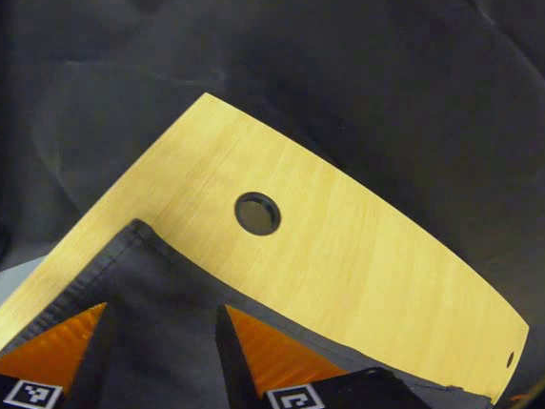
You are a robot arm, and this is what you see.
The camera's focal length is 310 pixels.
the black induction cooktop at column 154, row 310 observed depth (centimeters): Not in frame
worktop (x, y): column 370, row 265
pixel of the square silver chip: Not in frame
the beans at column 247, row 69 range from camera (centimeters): Not found
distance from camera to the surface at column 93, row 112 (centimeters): 48.1
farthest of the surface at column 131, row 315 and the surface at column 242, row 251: surface at column 242, row 251
